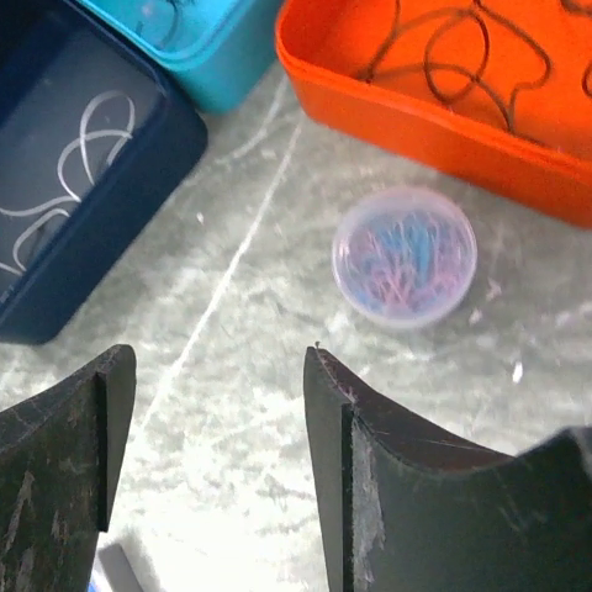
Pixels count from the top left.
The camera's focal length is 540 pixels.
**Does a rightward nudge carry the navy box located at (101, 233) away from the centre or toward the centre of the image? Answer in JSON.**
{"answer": "toward the centre"}

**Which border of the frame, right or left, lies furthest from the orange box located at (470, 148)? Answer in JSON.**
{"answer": "left"}

